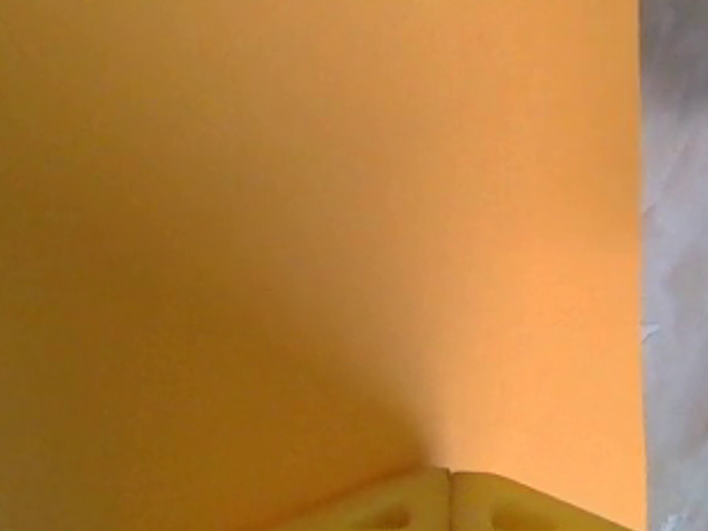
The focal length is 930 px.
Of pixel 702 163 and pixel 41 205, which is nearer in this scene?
pixel 41 205

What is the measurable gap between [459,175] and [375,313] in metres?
0.023

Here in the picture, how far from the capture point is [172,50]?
0.312 ft

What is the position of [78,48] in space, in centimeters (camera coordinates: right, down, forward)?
(-2.6, -2.1, 9.0)

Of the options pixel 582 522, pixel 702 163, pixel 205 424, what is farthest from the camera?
pixel 702 163

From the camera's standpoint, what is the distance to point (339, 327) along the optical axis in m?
0.116

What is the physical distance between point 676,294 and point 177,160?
0.500ft

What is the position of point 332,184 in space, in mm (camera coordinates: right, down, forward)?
(-2, -10, 111)

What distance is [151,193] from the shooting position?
98 millimetres

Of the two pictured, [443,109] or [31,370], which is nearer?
[31,370]

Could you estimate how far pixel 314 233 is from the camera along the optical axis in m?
0.111

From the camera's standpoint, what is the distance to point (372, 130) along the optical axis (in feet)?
0.370

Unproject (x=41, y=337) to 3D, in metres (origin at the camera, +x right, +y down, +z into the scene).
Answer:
(-0.031, 0.007, 0.097)

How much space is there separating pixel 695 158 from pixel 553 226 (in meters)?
0.081

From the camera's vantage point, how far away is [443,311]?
12.6 centimetres

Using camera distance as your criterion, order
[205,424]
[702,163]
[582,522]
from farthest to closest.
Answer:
[702,163] → [205,424] → [582,522]

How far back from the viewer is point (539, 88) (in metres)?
0.135

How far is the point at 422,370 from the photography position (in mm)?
125

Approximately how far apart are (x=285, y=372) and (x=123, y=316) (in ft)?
0.071

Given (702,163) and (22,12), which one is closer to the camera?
(22,12)

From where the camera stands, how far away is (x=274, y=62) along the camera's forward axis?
102mm

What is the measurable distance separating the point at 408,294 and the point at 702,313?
135 millimetres
